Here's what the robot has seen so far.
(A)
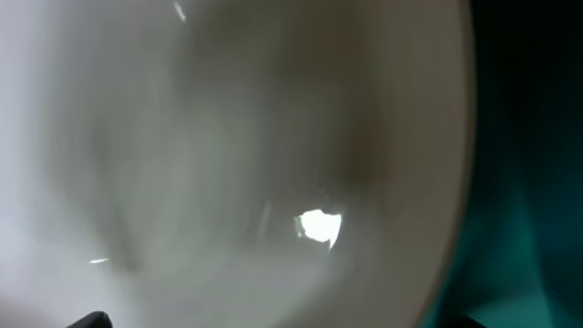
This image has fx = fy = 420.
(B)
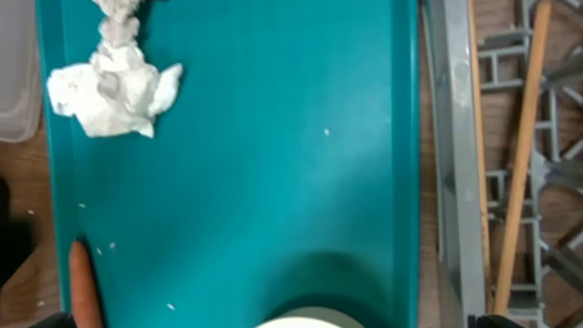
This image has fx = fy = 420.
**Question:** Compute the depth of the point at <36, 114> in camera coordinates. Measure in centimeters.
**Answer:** roughly 37.2 cm

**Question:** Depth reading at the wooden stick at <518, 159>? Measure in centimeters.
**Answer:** roughly 24.1 cm

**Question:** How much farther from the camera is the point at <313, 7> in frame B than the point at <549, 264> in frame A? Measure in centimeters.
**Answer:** 20.1 cm

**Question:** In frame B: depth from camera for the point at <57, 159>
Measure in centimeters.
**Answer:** roughly 35.6 cm

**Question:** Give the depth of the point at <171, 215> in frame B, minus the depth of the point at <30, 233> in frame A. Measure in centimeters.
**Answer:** 22.2 cm

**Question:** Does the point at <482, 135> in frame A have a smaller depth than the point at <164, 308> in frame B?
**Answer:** yep

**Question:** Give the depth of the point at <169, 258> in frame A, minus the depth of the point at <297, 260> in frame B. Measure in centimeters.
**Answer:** -20.0 cm

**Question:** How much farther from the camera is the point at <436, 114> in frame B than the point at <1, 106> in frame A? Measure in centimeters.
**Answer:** 14.0 cm

